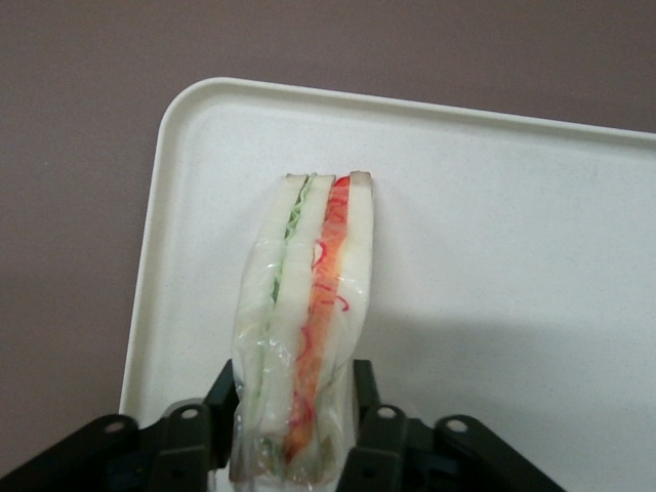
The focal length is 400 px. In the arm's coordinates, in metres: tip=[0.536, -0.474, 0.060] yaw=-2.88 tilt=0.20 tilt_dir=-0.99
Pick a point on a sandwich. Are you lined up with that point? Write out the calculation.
Sandwich: pixel (308, 308)
Going straight down, the gripper lands at: (301, 378)
Gap right in the picture ≈ 0.007 m
Gap up in the picture ≈ 0.032 m
Picture right, in the arm's axes = (cos(yaw), sin(yaw)) = (cos(-2.88), sin(-2.88)) = (-0.966, -0.259)
Picture up, in the arm's axes = (-sin(yaw), cos(yaw)) = (0.259, -0.966)
Move = gap right * picture right + gap up * picture up = 0.007 * (-0.966, -0.259) + 0.032 * (0.259, -0.966) = (0.002, -0.033) m
Target = tip + move = (0.536, -0.474) + (0.002, -0.033) = (0.538, -0.507) m
Distance to move = sqrt(0.002^2 + (-0.033)^2) = 0.033 m
Lined up (within 0.02 m)? 0.033 >= 0.02, so no
